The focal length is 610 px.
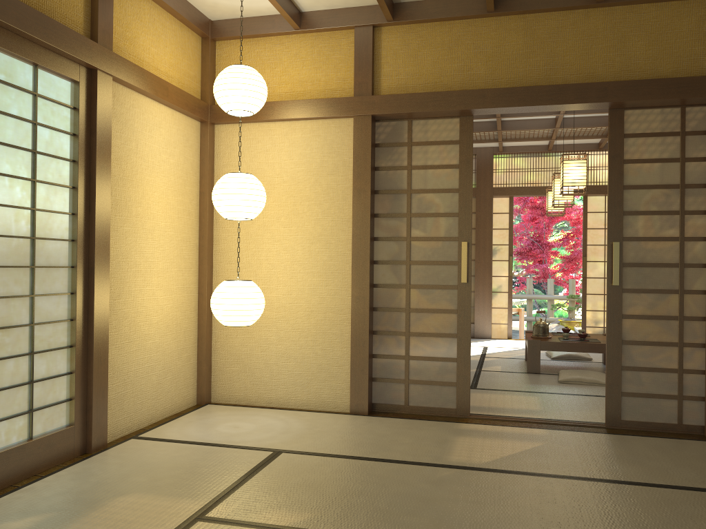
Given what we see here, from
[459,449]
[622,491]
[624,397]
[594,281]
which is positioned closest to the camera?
[622,491]

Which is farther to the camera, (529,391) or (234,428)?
(529,391)

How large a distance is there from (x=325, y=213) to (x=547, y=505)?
2626mm

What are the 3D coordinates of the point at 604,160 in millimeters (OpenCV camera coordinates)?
(3776, -1559, 9188)

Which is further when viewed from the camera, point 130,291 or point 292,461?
point 130,291

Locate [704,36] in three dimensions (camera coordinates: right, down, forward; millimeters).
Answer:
(2317, -1503, 4032)

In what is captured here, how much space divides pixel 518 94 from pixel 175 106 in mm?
2422

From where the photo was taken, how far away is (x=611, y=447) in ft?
12.3

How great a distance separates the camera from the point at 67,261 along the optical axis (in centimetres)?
343

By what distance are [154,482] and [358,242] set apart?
7.25ft

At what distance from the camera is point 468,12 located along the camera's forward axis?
14.3 ft

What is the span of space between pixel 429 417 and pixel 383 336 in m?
0.68

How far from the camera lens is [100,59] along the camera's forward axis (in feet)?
11.6

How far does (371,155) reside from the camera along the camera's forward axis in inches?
179

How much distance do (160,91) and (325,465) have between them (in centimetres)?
268

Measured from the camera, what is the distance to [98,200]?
357 cm

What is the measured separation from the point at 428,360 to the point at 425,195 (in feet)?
4.09

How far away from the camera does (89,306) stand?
11.6ft

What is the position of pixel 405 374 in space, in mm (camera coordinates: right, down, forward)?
(395, 834, 4636)

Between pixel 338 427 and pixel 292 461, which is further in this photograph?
pixel 338 427

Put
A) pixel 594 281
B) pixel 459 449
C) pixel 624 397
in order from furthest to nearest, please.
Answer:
1. pixel 594 281
2. pixel 624 397
3. pixel 459 449

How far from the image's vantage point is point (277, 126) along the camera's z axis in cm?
477

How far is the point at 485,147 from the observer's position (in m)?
9.53
